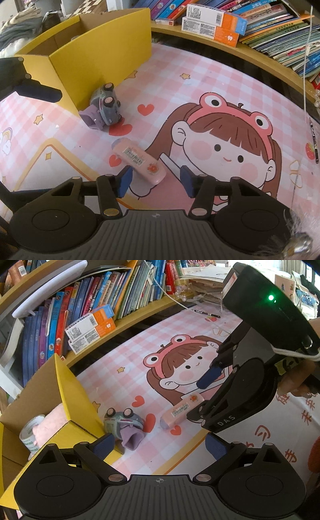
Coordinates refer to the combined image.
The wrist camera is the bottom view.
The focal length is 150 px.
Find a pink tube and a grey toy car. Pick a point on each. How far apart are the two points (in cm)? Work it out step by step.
Pink tube: at (182, 408), depth ≈ 21.7 cm
Grey toy car: at (121, 422), depth ≈ 20.2 cm
Gap across the image ≈ 8.8 cm
Depth gap = 21.7 − 20.2 = 1.5 cm
Straight-line distance = √(gap across the image² + depth gap²) = √(8.8² + 1.5²) = 8.9 cm
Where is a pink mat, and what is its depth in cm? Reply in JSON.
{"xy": [127, 350], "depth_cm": 37.5}
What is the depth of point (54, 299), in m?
0.27
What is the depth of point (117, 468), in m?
0.20
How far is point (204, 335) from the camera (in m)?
0.34
